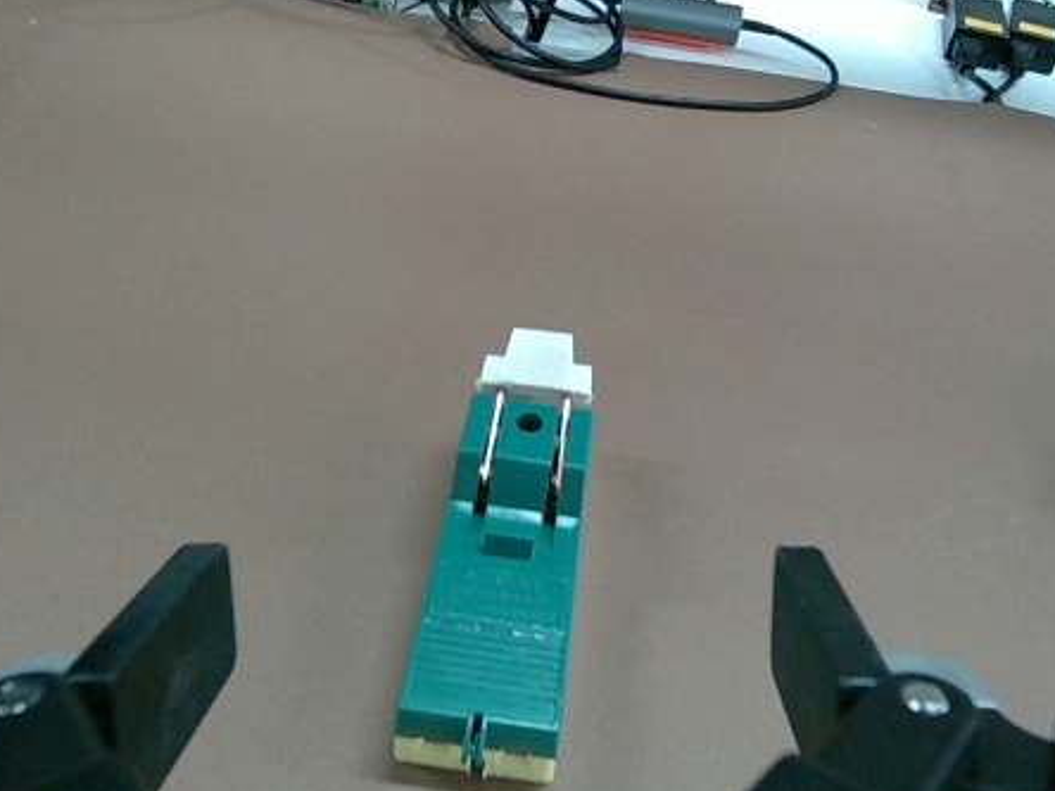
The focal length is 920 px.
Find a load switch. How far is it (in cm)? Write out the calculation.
Position in the image: (497, 595)
Edges: (472, 773), (535, 331)
Apparent span = √((535 − 472)² + (773 − 331)²) = 446 px
True span ≈ 13.9 cm
Distance from the camera = focal length × true span / apparent span = 920 × 13.9 / 446 = 28.7 cm
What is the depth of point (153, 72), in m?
0.563
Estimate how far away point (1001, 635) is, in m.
0.308
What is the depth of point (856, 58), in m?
0.754
